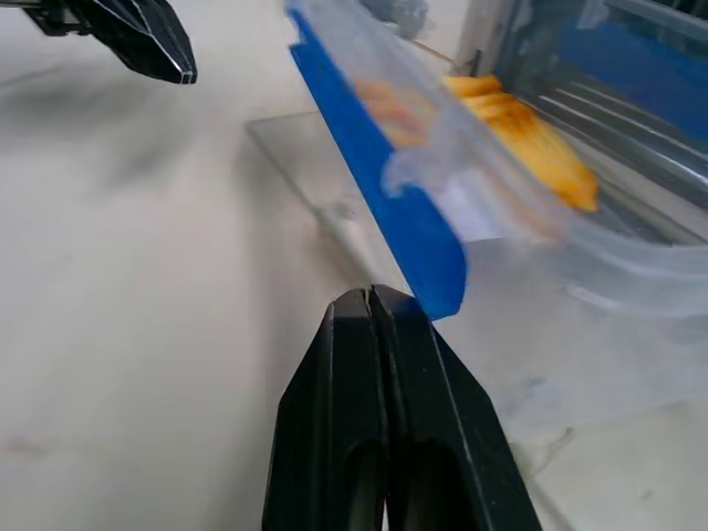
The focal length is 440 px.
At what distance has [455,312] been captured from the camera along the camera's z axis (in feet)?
0.310

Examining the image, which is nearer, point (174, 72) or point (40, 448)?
point (40, 448)

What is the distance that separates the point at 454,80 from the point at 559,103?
2.50 inches

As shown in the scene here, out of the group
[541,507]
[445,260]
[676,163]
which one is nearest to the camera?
[445,260]

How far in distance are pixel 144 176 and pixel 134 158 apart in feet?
0.064

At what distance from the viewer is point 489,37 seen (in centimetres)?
26.7

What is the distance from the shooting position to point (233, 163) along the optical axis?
247mm

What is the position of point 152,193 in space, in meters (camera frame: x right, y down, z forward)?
(-0.100, -0.037, 0.222)

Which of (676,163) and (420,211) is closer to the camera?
(420,211)

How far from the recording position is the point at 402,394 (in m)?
0.061

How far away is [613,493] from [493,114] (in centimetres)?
19.2

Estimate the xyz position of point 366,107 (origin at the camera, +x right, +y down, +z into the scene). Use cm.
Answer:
(0.5, -4.3, 12.0)

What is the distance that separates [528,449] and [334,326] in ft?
0.321

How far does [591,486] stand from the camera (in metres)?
0.133

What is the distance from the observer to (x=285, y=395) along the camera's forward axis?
6.6cm

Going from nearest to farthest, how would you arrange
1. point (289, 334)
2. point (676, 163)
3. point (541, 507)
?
point (541, 507), point (289, 334), point (676, 163)

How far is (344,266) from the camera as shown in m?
0.194

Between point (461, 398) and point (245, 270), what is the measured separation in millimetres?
141

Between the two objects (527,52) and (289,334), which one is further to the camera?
(527,52)

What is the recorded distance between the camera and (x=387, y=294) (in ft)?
0.294

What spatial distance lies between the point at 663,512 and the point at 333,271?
13.8cm

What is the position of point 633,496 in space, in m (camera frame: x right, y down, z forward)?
(0.087, 0.071, 0.131)

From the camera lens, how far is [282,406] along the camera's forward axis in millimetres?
65
